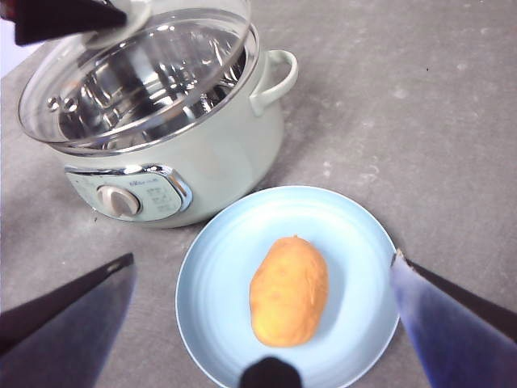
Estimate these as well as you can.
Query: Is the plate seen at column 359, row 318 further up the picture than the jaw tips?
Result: no
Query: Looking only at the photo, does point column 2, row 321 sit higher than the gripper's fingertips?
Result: no
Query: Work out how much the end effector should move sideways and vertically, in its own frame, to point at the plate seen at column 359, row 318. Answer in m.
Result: right: 0.080 metres; down: 0.138 metres
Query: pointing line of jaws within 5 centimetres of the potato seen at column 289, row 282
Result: no
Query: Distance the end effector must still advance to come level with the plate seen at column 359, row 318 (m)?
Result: about 0.133 metres
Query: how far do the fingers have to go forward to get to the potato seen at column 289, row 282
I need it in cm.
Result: about 12.1 centimetres
